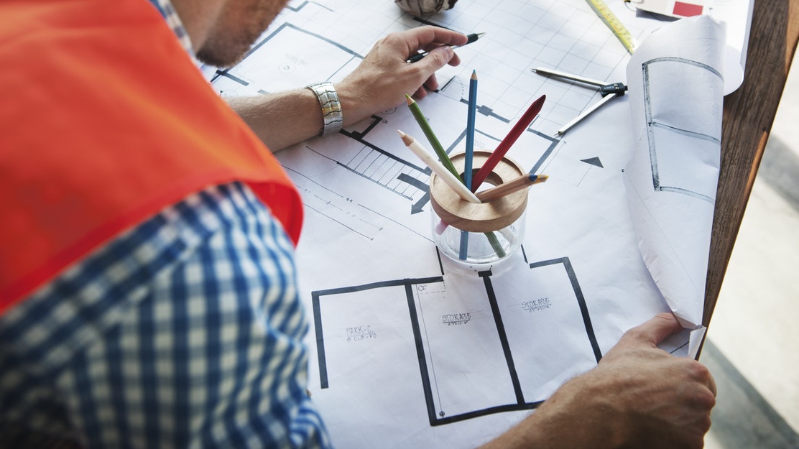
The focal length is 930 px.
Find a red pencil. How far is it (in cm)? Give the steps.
Position in the image: (508, 141)
Edge pixels: (470, 190), (544, 95)
Span in pixels = sqrt((544 - 470)**2 + (190 - 95)**2) = 120 px
Real span ~ 10.3 cm
Depth = focal length * real span / span in pixels = 930 * 10.3 / 120 = 79.8 cm
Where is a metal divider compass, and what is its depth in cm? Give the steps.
Position in the image: (597, 85)
Edge pixels: (531, 69), (624, 95)
Span in pixels = sqrt((624 - 531)**2 + (95 - 69)**2) = 97 px
Real span ~ 9.9 cm
Depth = focal length * real span / span in pixels = 930 * 9.9 / 97 = 94.9 cm
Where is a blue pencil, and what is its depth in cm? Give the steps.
Position in the image: (470, 151)
Edge pixels: (462, 258), (473, 70)
Span in pixels = sqrt((473 - 462)**2 + (258 - 70)**2) = 188 px
Real span ~ 16.8 cm
Depth = focal length * real span / span in pixels = 930 * 16.8 / 188 = 83.1 cm
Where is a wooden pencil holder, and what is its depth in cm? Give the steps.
Position in the image: (478, 220)
Edge pixels: (466, 265), (489, 151)
Span in pixels = sqrt((489 - 466)**2 + (265 - 151)**2) = 116 px
Real span ~ 10.1 cm
Depth = focal length * real span / span in pixels = 930 * 10.1 / 116 = 81.0 cm
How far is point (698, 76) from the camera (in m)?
0.91
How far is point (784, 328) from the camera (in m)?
1.41
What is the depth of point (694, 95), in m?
0.90
